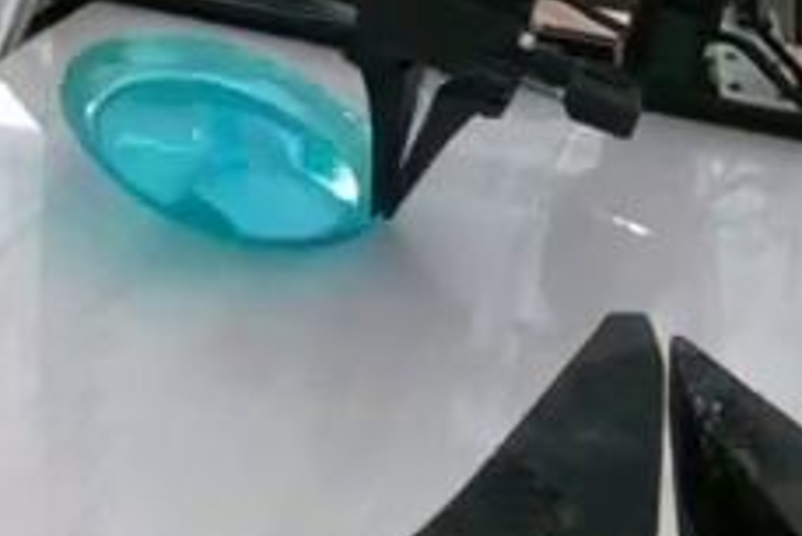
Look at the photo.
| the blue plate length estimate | 14.1 centimetres |
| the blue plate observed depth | 50.1 centimetres |
